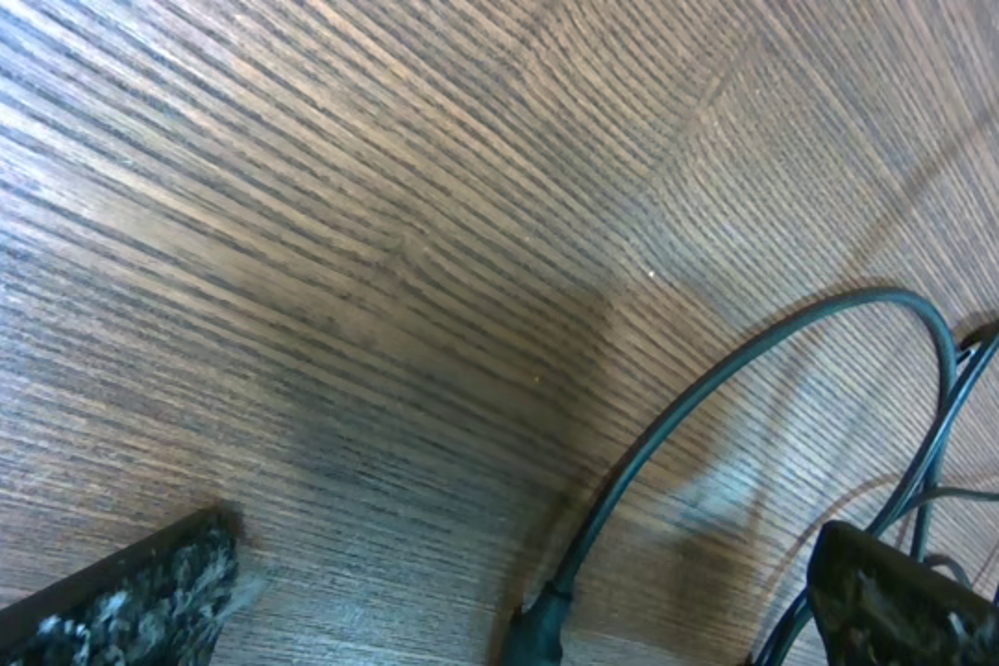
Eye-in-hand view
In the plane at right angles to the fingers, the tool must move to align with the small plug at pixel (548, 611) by 0.5 centimetres right and 4.4 centimetres down.
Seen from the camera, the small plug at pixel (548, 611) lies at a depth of 13.6 centimetres.
